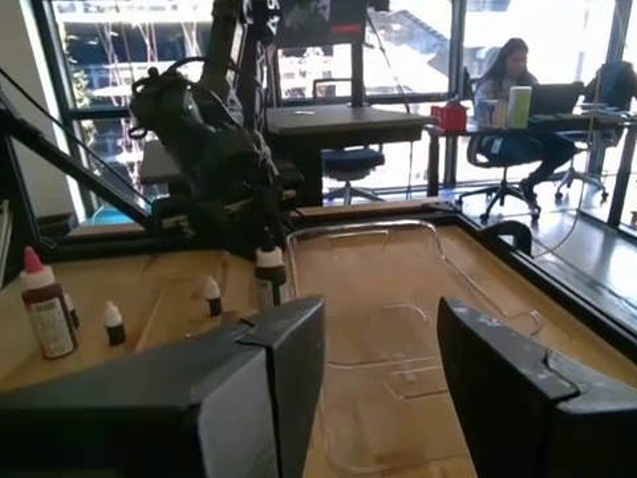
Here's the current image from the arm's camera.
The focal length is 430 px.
viewer distance to the surface at (52, 193) = 325 cm
distance between the surface at (116, 283) and the surface at (39, 63) = 322 cm
nearest to cam (the surface at (39, 63)|the surface at (544, 296)) = the surface at (544, 296)
